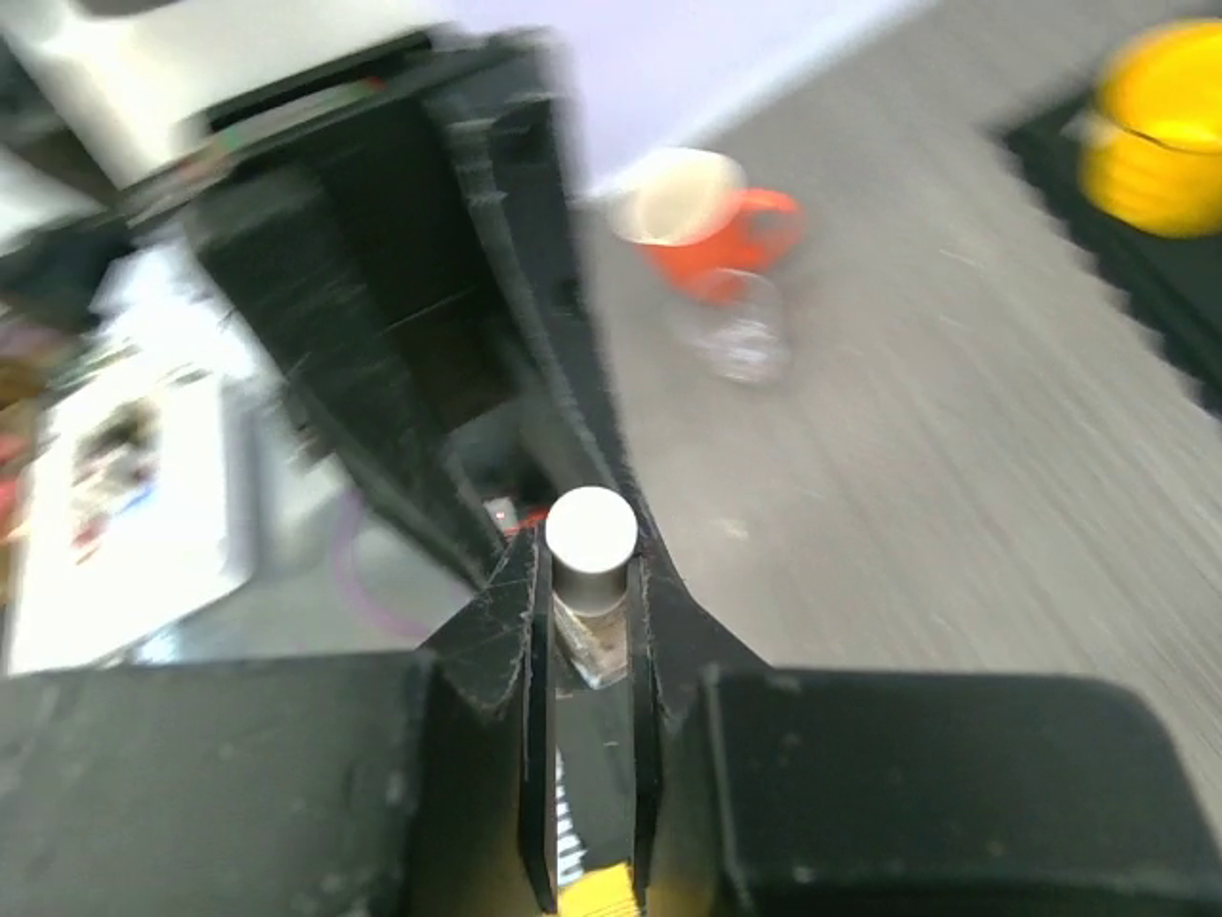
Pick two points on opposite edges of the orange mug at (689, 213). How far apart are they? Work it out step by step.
Physical size ≈ 12.5 cm
Edge pixels: (633, 177), (771, 266)
Size in the image = √((771 - 633)² + (266 - 177)²) = 164 px
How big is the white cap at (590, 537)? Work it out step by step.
Physical size ≈ 2.2 cm
Edge pixels: (590, 488), (590, 614)
Size in the image = 614 - 488 = 126 px
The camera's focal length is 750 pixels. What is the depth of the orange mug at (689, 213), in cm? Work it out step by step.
Distance from the camera = focal length × physical size / size in the image = 750 × 12.5 / 164 = 57.2 cm
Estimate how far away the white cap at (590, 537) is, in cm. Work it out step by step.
Distance from the camera = focal length × physical size / size in the image = 750 × 2.2 / 126 = 13.1 cm
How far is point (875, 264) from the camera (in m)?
0.565
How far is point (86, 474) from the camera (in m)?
0.773
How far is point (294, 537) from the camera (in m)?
0.711
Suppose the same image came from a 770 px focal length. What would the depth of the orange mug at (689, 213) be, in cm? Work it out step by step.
Distance from the camera = focal length × physical size / size in the image = 770 × 12.5 / 164 = 58.7 cm
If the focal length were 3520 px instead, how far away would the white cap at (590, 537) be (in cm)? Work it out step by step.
Distance from the camera = focal length × physical size / size in the image = 3520 × 2.2 / 126 = 61.5 cm
